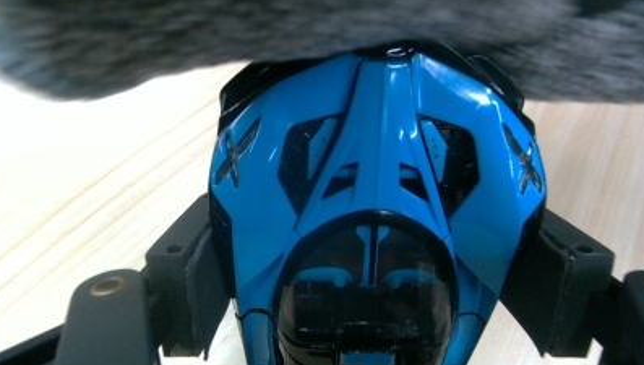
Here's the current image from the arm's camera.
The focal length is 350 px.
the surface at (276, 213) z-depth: 0.068 metres.
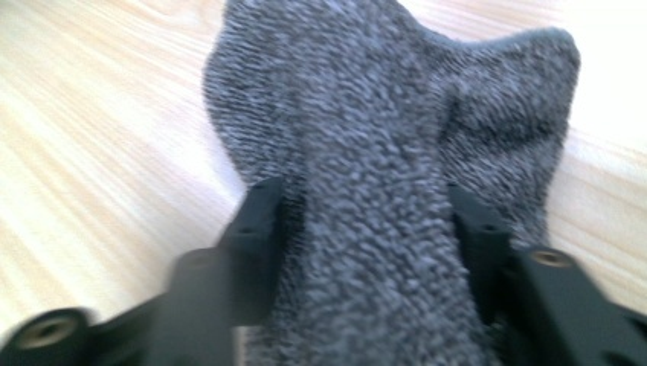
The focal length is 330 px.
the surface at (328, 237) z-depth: 0.070 metres.
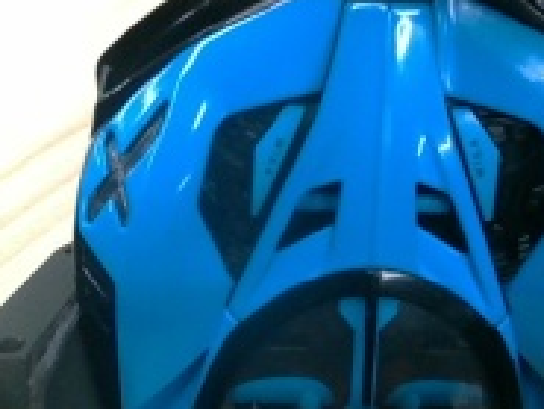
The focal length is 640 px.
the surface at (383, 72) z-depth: 0.062 metres.
